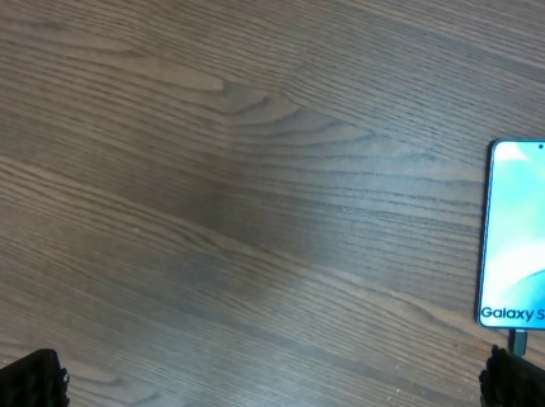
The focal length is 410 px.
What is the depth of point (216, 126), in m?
0.350
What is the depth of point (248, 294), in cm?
36.5
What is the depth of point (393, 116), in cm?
34.0
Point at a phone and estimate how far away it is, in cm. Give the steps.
Position in the image: (536, 171)
Endpoints: (522, 328), (541, 139)
Size in the image = √((541 - 522)² + (328 - 139)²) = 190 px
True size ≈ 15.7 cm
Distance = focal length × true size / size in the image = 410 × 15.7 / 190 = 33.9 cm
